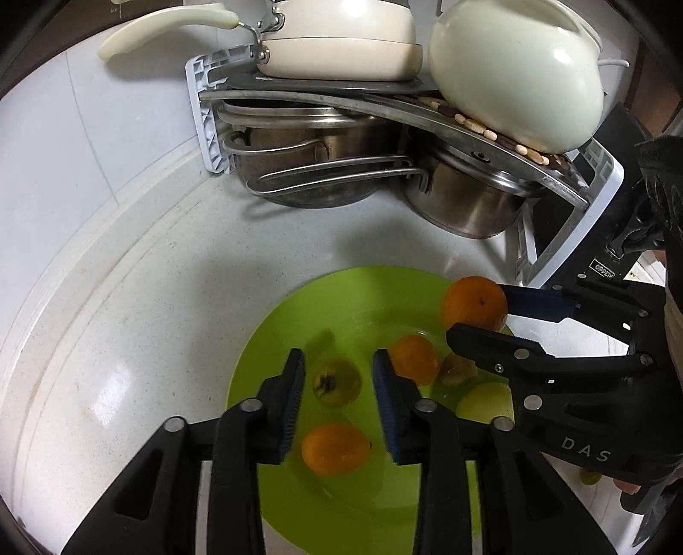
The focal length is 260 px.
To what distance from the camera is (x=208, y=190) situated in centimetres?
28.3

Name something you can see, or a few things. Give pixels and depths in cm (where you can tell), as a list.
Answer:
- dull green-yellow fruit (335, 382): 14.3 cm
- corner rack (405, 111): 15.1 cm
- pale kettle (517, 73)
- small green fruit (591, 476)
- lime-green plate (278, 342): 16.9 cm
- cream pan (337, 43)

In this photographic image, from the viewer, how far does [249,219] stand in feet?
0.838

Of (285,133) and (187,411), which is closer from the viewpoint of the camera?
(187,411)

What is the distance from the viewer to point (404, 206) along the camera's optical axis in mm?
282

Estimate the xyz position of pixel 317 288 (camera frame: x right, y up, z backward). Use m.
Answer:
(-0.015, 0.001, -0.190)

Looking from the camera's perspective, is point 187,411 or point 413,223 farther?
point 413,223

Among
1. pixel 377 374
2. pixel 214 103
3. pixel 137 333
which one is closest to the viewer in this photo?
pixel 377 374

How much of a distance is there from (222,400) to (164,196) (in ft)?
0.781

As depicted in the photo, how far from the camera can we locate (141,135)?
18.5cm

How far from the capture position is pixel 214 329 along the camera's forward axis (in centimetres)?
18.7

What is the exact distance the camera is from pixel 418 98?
16.8 centimetres

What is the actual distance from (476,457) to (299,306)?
0.479 feet

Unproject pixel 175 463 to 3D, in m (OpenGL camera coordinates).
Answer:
(-0.043, -0.046, -0.048)

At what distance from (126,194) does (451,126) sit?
1.032 feet

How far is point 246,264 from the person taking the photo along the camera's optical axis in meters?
0.224

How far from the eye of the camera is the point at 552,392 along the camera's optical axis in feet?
0.223

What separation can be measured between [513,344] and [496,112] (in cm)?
14.9
